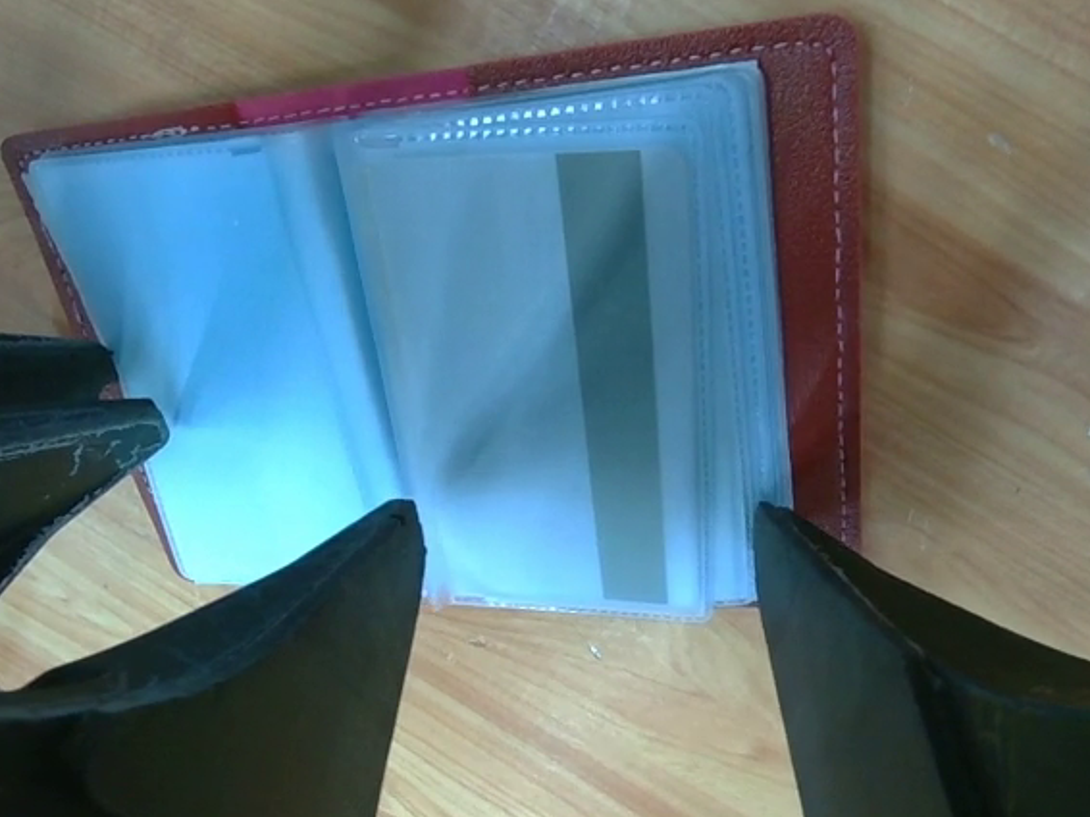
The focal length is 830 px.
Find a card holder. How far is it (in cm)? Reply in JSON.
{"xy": [438, 303], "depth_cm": 14.4}
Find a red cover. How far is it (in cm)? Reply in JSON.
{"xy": [805, 47], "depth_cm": 11.8}
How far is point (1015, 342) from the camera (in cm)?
13.1
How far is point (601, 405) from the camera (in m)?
0.145
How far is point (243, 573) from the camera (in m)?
0.190
